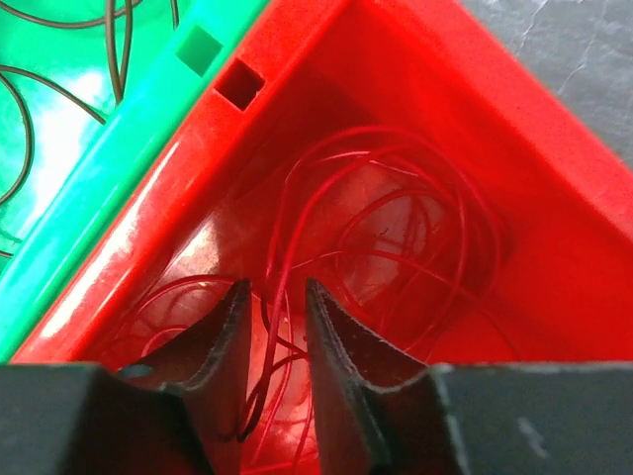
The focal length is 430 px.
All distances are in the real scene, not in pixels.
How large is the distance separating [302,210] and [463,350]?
0.08m

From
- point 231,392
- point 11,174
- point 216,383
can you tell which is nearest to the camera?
point 216,383

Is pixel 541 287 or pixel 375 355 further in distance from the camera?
pixel 541 287

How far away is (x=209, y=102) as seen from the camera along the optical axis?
0.08 metres

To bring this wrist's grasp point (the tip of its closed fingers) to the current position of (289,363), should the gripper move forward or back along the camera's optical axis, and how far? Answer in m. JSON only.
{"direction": "forward", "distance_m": 0.023}

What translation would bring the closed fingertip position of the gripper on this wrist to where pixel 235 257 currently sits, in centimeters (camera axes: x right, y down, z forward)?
(-1.7, -1.0, 1.1)

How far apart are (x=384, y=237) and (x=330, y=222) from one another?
21mm

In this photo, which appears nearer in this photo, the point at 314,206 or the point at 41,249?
the point at 41,249

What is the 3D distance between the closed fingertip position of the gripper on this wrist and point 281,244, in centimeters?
1.8

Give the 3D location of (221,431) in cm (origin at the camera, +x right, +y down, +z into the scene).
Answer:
(-1.8, 3.6, 7.8)

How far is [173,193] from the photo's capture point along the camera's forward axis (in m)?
0.08

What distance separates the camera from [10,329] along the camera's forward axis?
0.269 ft

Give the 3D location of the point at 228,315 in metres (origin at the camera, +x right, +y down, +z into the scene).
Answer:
(-0.022, 0.020, 0.107)

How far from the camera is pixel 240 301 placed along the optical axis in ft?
0.39

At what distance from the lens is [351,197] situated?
0.517 feet

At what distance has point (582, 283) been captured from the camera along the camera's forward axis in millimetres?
114

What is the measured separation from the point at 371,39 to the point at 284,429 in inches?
6.04

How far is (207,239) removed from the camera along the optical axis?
157mm

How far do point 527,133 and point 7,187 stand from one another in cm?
16.6

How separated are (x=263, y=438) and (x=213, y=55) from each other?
154 mm

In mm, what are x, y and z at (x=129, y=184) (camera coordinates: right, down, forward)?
(-36, -10, 79)

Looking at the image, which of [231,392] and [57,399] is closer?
[57,399]

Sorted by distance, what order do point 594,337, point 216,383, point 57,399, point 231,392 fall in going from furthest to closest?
point 594,337, point 231,392, point 216,383, point 57,399

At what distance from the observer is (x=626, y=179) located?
3.38 inches

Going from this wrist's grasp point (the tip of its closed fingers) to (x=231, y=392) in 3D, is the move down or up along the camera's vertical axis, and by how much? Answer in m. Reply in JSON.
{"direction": "down", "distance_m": 0.017}

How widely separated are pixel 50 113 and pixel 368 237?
123mm

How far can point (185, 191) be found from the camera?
0.08 meters
